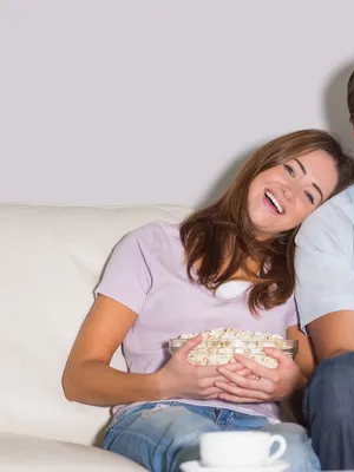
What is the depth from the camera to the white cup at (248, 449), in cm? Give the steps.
Opposite edges: (199, 449), (286, 448)
Physical size parallel to the image plane ≈ 11.2 cm
Apparent size = √((286 - 199)² + (449 - 448)²) = 87 px
Focal length ≈ 1550 px
Depth = focal length × physical size / apparent size = 1550 × 11.2 / 87 = 199.5 cm
